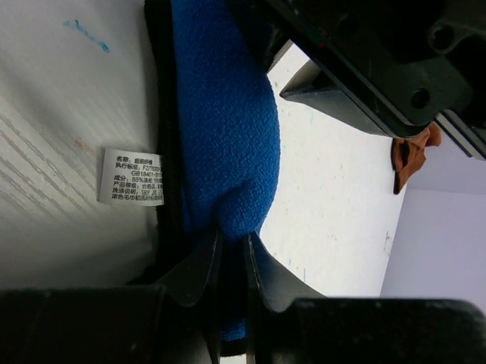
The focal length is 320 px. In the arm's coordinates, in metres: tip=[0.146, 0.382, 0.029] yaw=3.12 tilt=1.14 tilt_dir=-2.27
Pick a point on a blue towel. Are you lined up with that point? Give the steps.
Blue towel: at (226, 103)
Spot straight below the gripper: (197, 229)
Error right in the picture ≈ -0.015 m (as if seen from straight overhead; perspective puts the point's pixel right of the landing spot)
Error up in the picture ≈ 0.057 m
Picture right, in the arm's axes = (cos(yaw), sin(yaw)) = (cos(3.12), sin(3.12)) = (-1.000, 0.022)
Picture up, in the arm's axes = (-sin(yaw), cos(yaw)) = (-0.022, -1.000)
Move = error right × picture right + error up × picture up = -0.015 × (-1.000, 0.022) + 0.057 × (-0.022, -1.000) = (0.014, -0.057) m
Goal = tip + move = (0.146, 0.382) + (0.014, -0.057) = (0.160, 0.325) m
Distance to move = √(0.014² + (-0.057)²) = 0.059 m
Lined up (within 0.02 m)? 0.059 ≥ 0.02, so no
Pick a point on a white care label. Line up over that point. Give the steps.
White care label: at (131, 174)
Spot straight below the gripper: (197, 229)
Error right in the picture ≈ -0.041 m
Error up in the picture ≈ 0.029 m
Picture right, in the arm's axes = (cos(yaw), sin(yaw)) = (cos(3.12), sin(3.12)) = (-1.000, 0.022)
Picture up, in the arm's axes = (-sin(yaw), cos(yaw)) = (-0.022, -1.000)
Move = error right × picture right + error up × picture up = -0.041 × (-1.000, 0.022) + 0.029 × (-0.022, -1.000) = (0.040, -0.030) m
Goal = tip + move = (0.146, 0.382) + (0.040, -0.030) = (0.186, 0.352) m
Distance to move = √(0.040² + (-0.030)²) = 0.050 m
Lined up before the move (within 0.02 m)? 0.050 ≥ 0.02, so no
